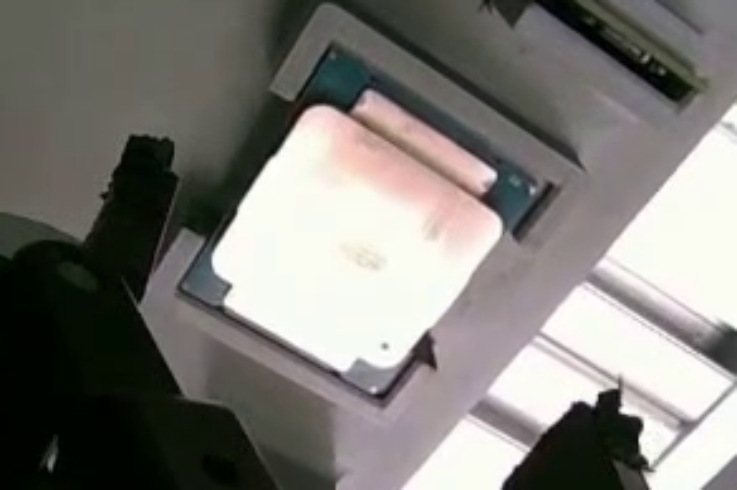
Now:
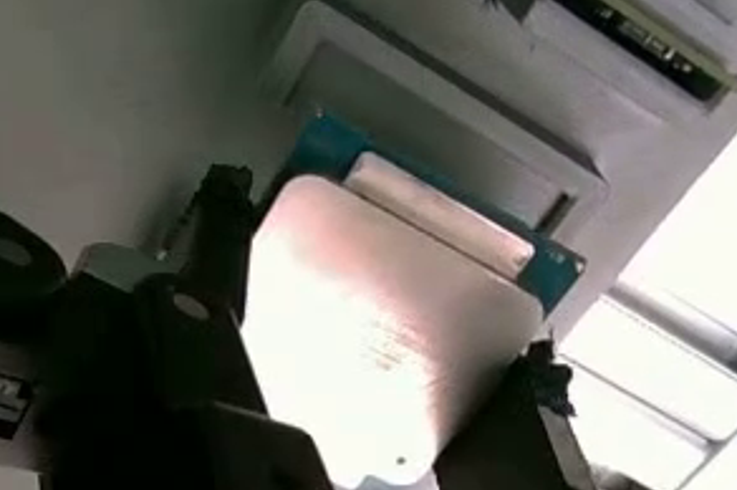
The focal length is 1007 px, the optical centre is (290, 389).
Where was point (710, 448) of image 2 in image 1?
[682, 428]
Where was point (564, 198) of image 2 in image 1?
[550, 187]
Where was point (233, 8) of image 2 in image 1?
[252, 8]
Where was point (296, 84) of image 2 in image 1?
[308, 79]
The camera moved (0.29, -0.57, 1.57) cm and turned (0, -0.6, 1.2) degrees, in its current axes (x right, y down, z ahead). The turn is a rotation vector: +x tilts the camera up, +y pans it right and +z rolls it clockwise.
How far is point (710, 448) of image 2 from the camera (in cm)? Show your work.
In image 1: (682, 428)
Lens distortion: small
Corrected for the turn = (682, 428) rotated by (0, 0.6, -1.2) degrees = (695, 420)
Disparity in y = 420 − 448 = -28 px
Pixels from centre = 420 − 389 = 31 px
Depth = (focal length × move down − pixels from centre × move ahead) ÷ disparity = (1007 × (-0.57) − 31 × 1.57) ÷ (-28) = (-573.99 − 48.67) ÷ (-28) = -622.66 ÷ (-28) = 22.2 cm
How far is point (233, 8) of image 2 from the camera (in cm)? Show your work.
In image 1: (252, 8)
Lens distortion: small
Corrected for the turn = (252, 8) rotated by (0, 0.6, -1.2) degrees = (255, 9)
Disparity in x = 255 − 233 = 22 px
Pixels from centre = 255 − 290 = -35 px
Depth = (focal length × move right − pixels from centre × move ahead) ÷ disparity = (1007 × 0.29 − (-35) × 1.57) ÷ 22 = (292.03 − (-54.95)) ÷ 22 = 346.98 ÷ 22 = 15.8 cm
